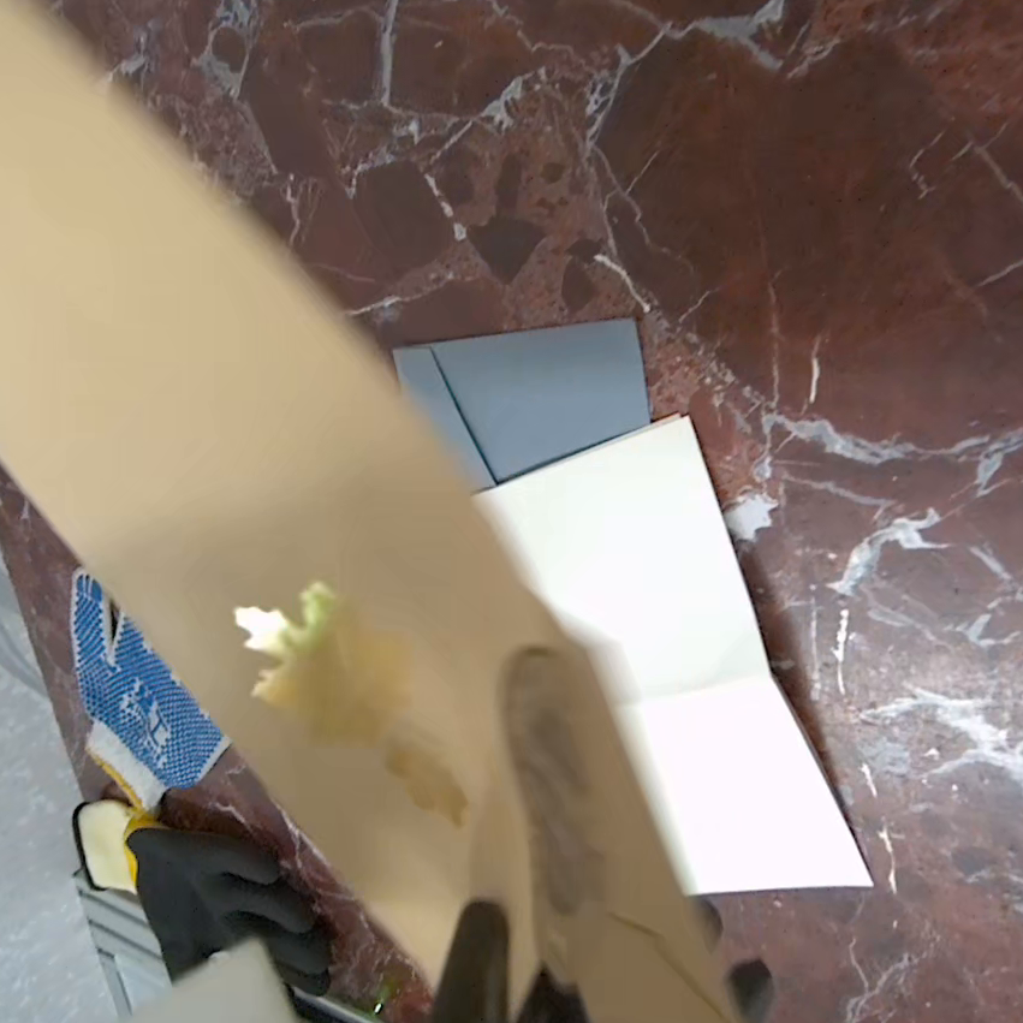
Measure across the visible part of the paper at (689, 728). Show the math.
True size ≈ 18.7 cm
Edge pixels: (580, 454), (753, 890)
Apparent size = √((753 − 580)² + (890 − 454)²) = 469 px
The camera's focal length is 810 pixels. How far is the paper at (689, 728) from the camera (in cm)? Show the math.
Distance = focal length × true size ÷ apparent size = 810 × 18.7 ÷ 469 = 32.3 cm
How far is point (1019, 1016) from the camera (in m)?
0.30
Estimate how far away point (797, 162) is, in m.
0.25
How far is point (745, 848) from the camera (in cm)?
33.4
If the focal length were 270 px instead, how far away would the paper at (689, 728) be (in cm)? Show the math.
Distance = focal length × true size ÷ apparent size = 270 × 18.7 ÷ 469 = 10.8 cm
